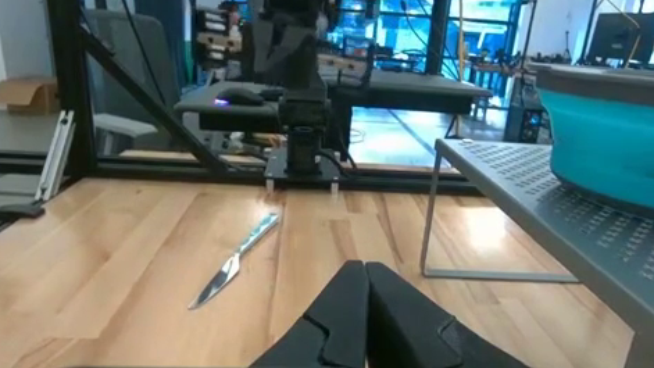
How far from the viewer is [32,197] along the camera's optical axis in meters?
0.657

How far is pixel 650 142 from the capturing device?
25.5cm

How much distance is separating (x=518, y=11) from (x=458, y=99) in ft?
12.385

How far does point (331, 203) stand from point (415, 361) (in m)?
0.639

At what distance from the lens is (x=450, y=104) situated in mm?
1131

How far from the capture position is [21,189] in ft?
2.259

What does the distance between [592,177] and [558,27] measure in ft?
15.325

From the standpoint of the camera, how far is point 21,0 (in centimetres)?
424.7

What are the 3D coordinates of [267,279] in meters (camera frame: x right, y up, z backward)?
(-0.063, -0.102, -0.476)

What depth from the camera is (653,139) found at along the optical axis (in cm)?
25.4

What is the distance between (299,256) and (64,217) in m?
0.319

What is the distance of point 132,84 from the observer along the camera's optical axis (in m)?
0.711

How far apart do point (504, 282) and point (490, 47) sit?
4.468 meters

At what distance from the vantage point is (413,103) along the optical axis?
112.0 cm

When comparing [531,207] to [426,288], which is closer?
[531,207]

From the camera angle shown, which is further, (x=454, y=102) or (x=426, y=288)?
(x=454, y=102)

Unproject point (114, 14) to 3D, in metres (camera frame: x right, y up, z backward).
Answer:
(-0.819, 0.652, -1.759)

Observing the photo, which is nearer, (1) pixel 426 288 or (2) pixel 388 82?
(1) pixel 426 288

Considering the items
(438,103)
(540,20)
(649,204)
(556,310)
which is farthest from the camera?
(540,20)

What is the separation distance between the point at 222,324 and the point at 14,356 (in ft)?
0.520

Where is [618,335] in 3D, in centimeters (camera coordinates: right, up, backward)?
(27.4, -14.2, -41.4)

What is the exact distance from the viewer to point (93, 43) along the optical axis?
679 millimetres

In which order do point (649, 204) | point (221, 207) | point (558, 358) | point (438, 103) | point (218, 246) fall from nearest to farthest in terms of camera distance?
1. point (649, 204)
2. point (558, 358)
3. point (218, 246)
4. point (221, 207)
5. point (438, 103)
